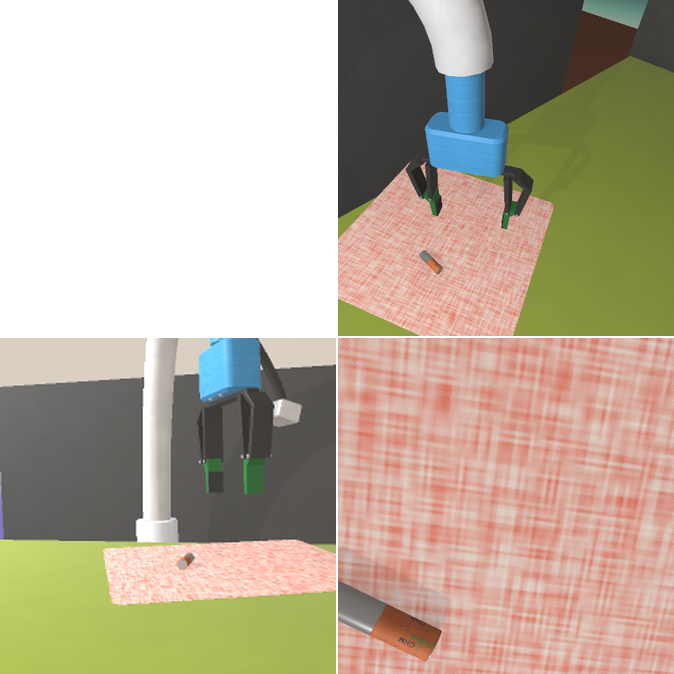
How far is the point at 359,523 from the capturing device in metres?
0.205

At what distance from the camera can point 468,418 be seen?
18.9cm

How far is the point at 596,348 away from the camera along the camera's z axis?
0.178m

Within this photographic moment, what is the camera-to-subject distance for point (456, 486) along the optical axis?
0.198 meters

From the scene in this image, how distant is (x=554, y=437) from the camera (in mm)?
189

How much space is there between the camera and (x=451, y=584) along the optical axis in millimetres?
211
